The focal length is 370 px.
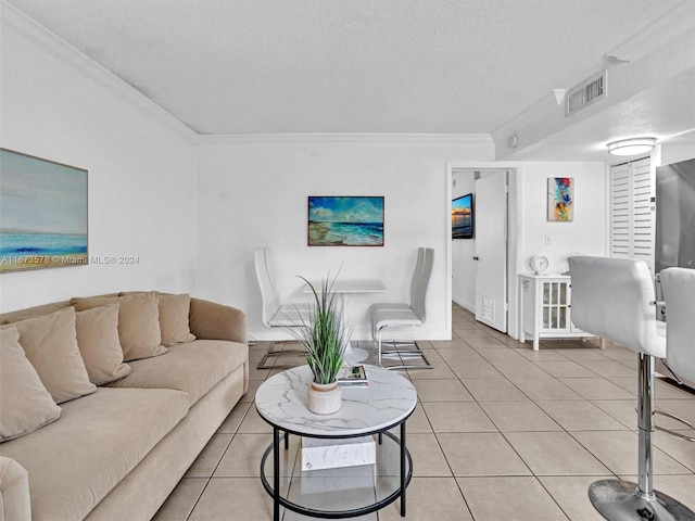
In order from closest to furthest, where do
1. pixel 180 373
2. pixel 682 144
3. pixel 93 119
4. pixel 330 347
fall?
pixel 330 347
pixel 180 373
pixel 93 119
pixel 682 144

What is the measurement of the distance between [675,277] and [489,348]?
3009mm

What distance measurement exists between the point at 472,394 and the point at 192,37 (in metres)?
3.22

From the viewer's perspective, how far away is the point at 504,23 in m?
2.16

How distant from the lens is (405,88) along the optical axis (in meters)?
3.05

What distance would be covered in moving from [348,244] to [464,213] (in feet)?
9.99

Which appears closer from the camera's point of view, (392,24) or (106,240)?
(392,24)

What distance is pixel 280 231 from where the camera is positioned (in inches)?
176

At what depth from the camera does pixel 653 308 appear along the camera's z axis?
1.54m

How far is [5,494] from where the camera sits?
0.93 m

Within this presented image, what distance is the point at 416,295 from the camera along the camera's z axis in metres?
4.03

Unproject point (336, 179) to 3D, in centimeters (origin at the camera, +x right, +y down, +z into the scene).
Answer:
(-14, -98, 443)

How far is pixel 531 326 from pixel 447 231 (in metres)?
1.44

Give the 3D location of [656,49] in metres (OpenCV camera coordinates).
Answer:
(1.88, -1.29, 2.23)

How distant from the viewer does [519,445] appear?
2.18 m

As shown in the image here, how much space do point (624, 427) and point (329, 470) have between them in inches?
77.5

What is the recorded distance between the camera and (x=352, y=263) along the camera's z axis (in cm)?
445

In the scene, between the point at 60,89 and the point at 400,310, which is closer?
the point at 60,89

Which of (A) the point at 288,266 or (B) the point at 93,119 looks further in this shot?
(A) the point at 288,266

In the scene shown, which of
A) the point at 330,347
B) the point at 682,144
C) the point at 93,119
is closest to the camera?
the point at 330,347

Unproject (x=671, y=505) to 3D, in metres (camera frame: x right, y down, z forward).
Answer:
(1.47, 1.11, 1.66)

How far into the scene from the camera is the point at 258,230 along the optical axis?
446cm

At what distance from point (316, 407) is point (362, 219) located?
3061mm
